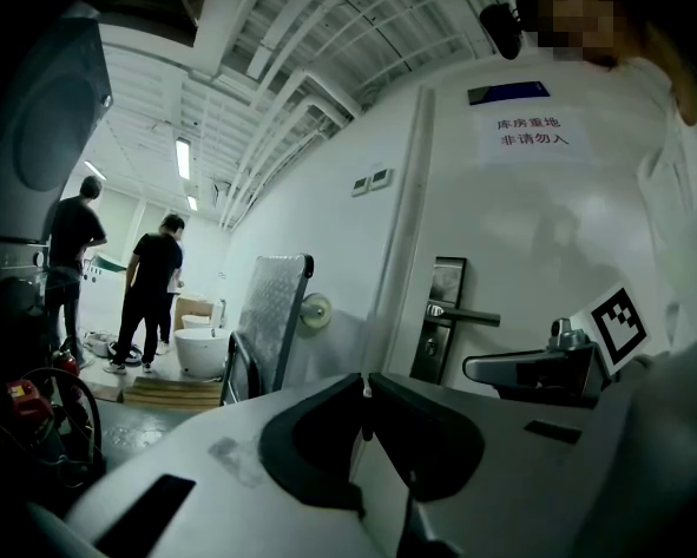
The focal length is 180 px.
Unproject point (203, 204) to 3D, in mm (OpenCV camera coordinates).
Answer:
(-3586, -1853, 3619)

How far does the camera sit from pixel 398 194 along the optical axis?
537mm

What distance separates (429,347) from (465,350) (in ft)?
0.24

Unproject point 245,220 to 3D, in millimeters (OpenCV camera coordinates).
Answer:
(-2057, -1189, 3269)

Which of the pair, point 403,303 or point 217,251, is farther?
point 217,251

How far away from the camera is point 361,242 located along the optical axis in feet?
2.11

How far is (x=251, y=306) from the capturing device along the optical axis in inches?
31.31

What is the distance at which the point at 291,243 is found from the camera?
1.12 meters

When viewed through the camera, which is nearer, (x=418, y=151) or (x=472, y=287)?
(x=472, y=287)

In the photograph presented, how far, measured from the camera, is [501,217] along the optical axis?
0.988 ft

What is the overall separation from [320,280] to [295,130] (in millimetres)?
1821

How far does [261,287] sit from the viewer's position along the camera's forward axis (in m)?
0.76

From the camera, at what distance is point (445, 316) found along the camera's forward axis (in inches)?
11.38

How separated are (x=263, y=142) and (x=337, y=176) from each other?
4.148ft

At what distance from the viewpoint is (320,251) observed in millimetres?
834

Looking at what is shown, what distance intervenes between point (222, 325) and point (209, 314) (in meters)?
0.30

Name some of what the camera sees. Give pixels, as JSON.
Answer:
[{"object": "key", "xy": [363, 394]}]

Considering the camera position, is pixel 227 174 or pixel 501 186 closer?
pixel 501 186
